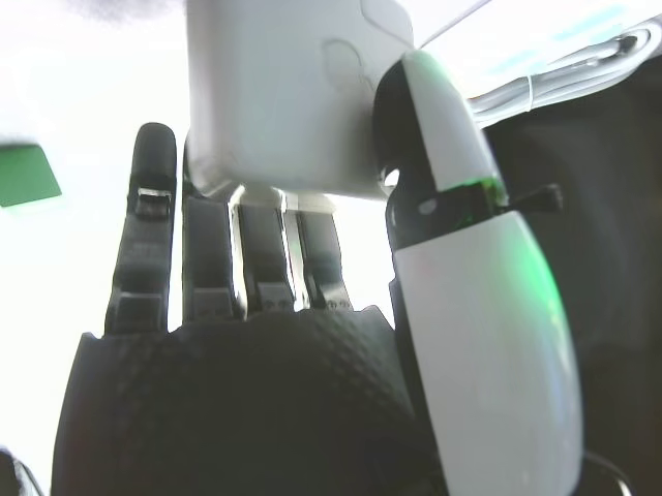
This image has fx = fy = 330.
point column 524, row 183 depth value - 645 millimeters
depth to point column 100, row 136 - 196 millimeters
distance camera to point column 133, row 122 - 198 millimeters
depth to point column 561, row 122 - 595 millimeters
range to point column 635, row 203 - 555 millimeters
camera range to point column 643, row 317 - 571 millimeters
